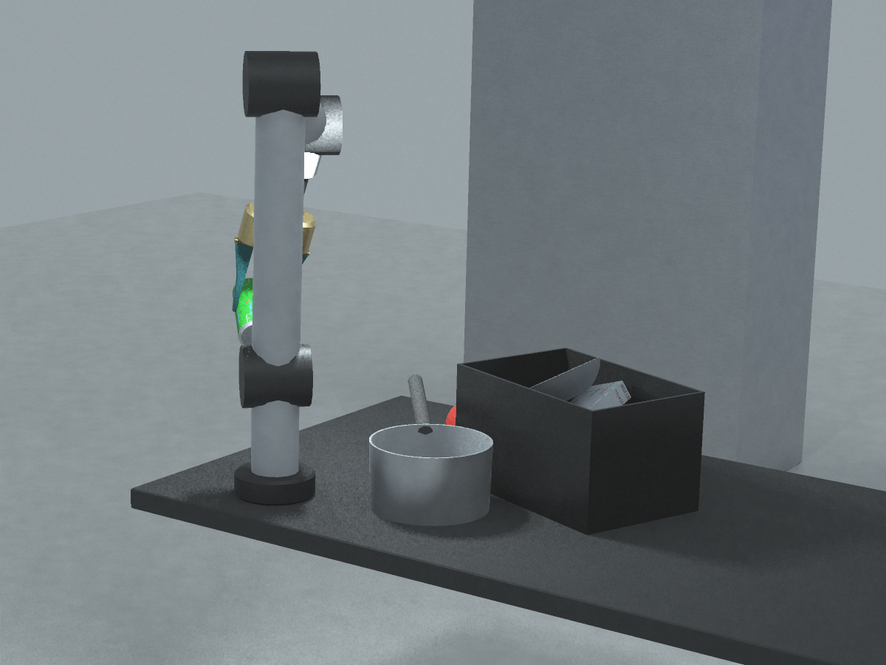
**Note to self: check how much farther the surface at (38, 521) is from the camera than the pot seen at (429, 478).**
Roughly 1.92 m.

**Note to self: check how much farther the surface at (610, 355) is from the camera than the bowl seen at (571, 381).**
Roughly 2.23 m.

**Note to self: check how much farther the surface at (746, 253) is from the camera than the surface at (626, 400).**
Roughly 1.94 m.

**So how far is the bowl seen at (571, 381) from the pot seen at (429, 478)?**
About 0.25 m.

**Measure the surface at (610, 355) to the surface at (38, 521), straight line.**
Just about 1.44 m.

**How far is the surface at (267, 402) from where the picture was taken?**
2.81 m.

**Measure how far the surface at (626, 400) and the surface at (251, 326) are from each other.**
Just about 0.58 m.

